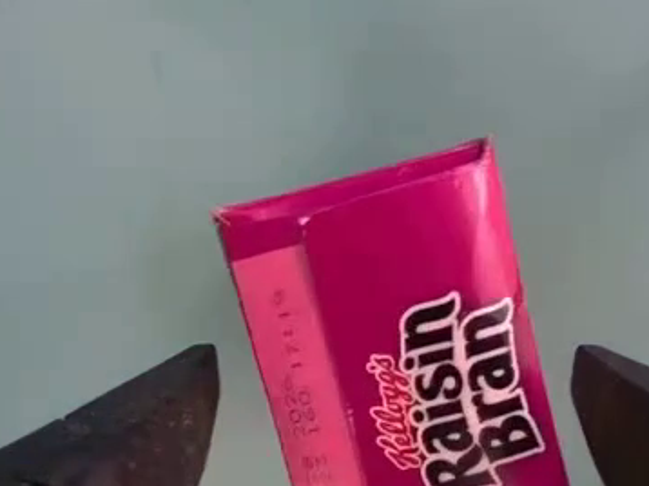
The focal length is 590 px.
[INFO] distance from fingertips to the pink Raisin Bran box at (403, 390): 0.024 metres
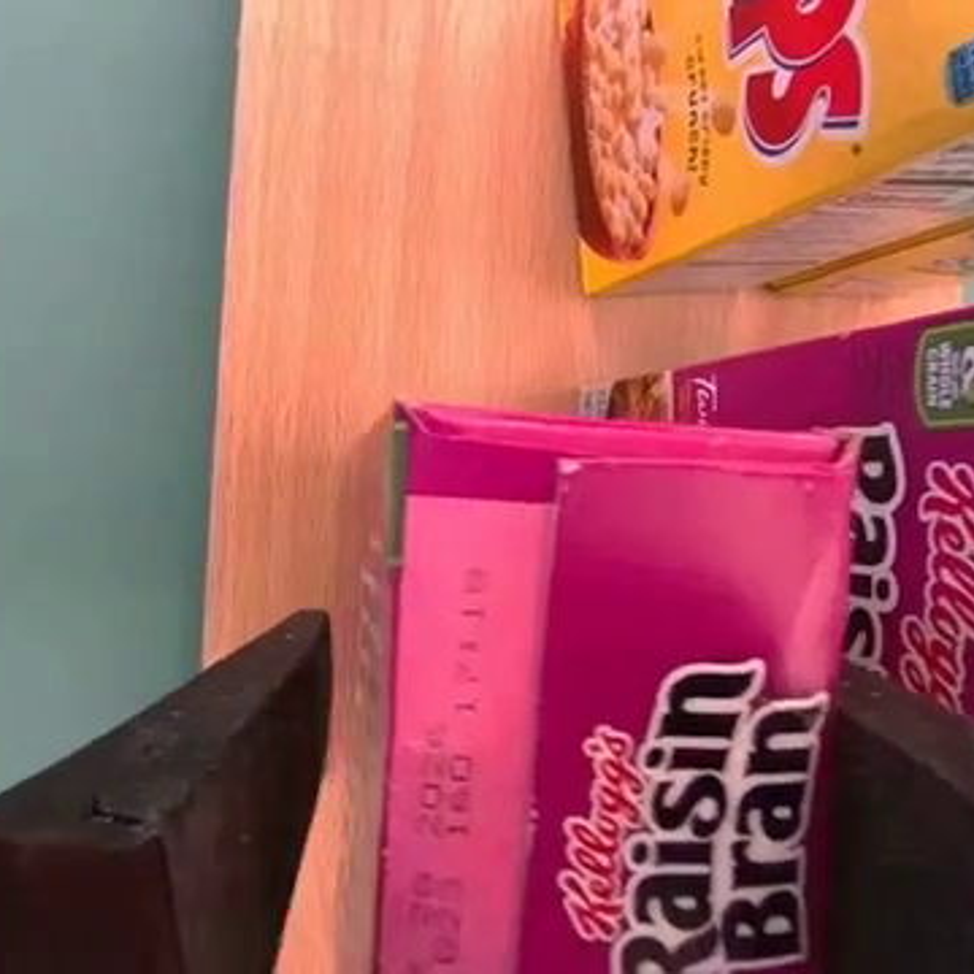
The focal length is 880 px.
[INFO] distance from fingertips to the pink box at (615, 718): 0.034 metres
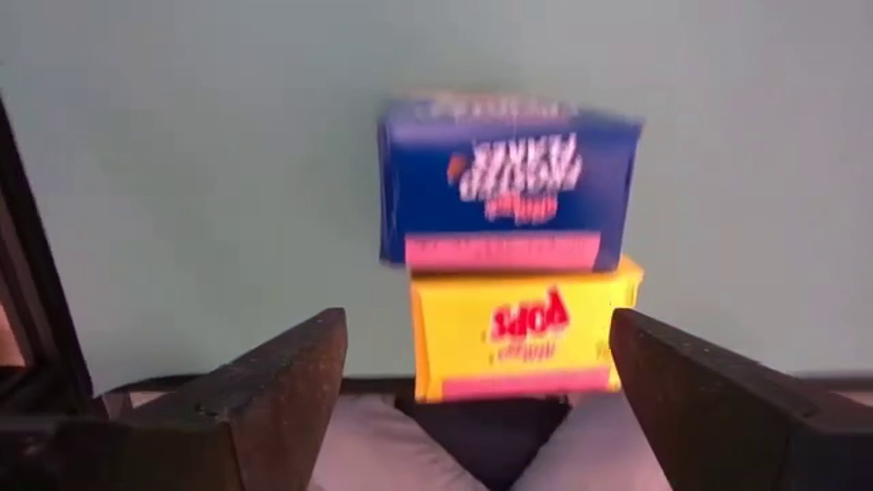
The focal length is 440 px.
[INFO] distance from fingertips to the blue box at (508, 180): 0.046 metres
